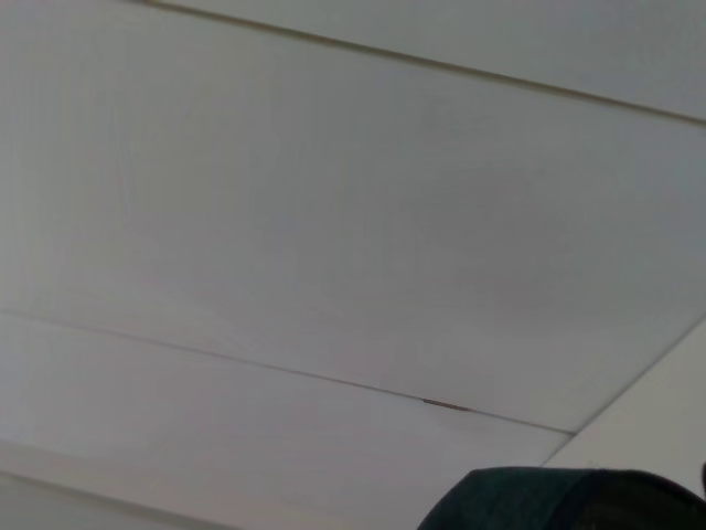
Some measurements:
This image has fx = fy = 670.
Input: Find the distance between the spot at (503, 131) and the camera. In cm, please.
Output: 36.5 centimetres.
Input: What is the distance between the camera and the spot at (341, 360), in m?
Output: 0.593 metres.
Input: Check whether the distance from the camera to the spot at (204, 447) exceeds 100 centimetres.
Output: No.
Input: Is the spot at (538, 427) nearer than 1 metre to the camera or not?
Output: Yes.
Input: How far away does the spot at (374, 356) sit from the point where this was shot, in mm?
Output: 578 millimetres.
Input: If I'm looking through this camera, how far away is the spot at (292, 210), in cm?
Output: 44.3 centimetres.
